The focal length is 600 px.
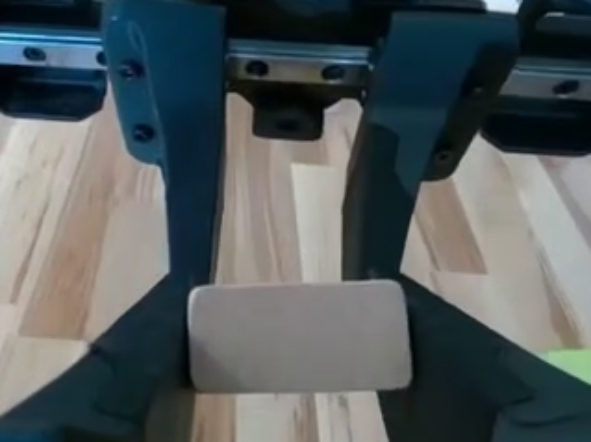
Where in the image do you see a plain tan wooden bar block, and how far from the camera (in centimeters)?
(299, 335), 8.7 centimeters

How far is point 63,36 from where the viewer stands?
153mm

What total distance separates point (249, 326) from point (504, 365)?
0.110ft

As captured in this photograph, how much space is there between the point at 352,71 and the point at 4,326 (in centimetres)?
27.3

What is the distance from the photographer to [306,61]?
6.03 inches

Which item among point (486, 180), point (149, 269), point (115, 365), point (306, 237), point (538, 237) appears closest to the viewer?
point (115, 365)

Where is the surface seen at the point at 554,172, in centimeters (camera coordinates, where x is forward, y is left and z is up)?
(53.3, -21.7, 4.1)

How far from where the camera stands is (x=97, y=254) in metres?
0.382

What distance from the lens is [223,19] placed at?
0.442 ft

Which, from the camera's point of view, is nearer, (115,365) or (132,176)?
(115,365)

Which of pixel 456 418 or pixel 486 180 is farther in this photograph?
pixel 486 180

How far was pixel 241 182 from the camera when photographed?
17.99 inches

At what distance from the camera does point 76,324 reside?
13.49 inches

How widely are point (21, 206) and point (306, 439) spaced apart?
24.4 cm

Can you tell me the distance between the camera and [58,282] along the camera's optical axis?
14.21 inches

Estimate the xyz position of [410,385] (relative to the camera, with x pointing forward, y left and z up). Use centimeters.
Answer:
(8.7, -1.6, -2.3)

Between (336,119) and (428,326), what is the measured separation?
464 mm

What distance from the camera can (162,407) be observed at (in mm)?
71
